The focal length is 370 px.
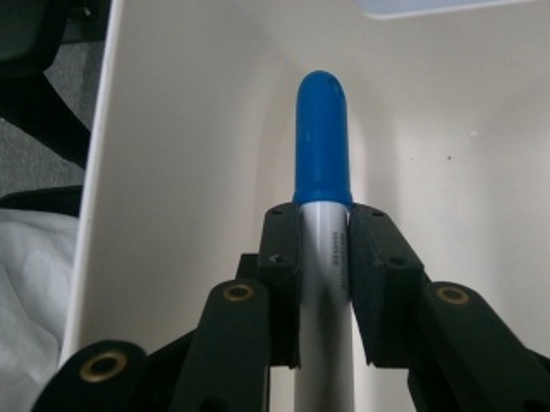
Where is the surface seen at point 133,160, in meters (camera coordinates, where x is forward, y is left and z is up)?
(0.073, 0.027, 0.009)

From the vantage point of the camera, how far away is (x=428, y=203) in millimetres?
190

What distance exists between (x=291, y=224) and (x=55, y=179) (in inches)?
44.90

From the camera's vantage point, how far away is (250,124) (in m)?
0.128

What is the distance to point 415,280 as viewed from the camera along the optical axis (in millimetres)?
70

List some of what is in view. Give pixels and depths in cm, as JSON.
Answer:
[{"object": "blue cap", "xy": [322, 145], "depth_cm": 10.5}]

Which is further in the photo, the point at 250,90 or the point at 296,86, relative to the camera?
the point at 296,86

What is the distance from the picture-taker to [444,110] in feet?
0.585

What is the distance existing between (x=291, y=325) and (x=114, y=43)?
0.206 feet

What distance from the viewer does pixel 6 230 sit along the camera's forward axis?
0.346 m

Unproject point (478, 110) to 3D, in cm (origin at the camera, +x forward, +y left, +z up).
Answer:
(17.7, -9.9, 4.6)

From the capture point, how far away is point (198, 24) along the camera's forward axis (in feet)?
0.316

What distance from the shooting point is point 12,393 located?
27.5 cm

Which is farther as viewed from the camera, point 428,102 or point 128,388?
point 428,102

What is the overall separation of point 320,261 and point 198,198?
0.115 ft

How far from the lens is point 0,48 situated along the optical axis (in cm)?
23.6

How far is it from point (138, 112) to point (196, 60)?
0.095 ft

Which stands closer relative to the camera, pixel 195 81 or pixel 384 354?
pixel 384 354
